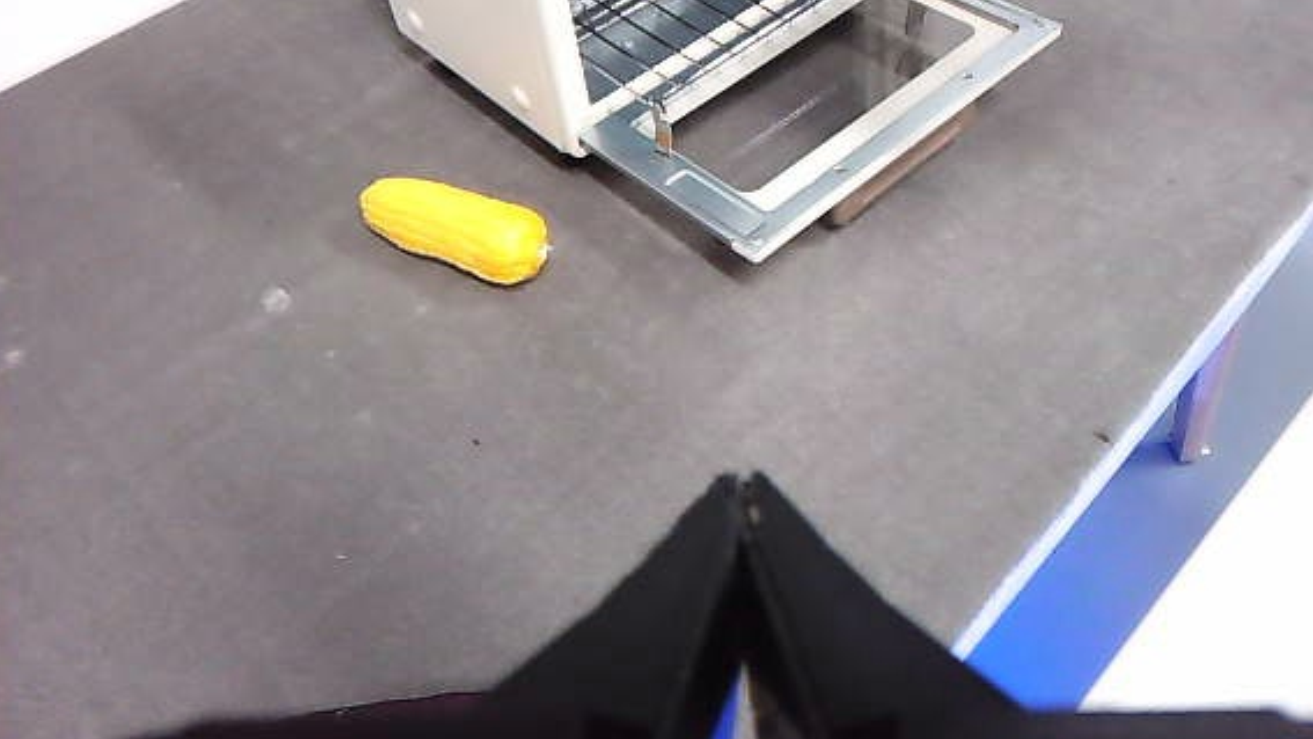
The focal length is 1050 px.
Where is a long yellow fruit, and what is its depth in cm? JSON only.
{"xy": [494, 237], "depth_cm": 60.4}
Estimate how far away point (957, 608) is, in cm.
48.6
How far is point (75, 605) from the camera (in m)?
0.508
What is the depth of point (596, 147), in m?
0.653
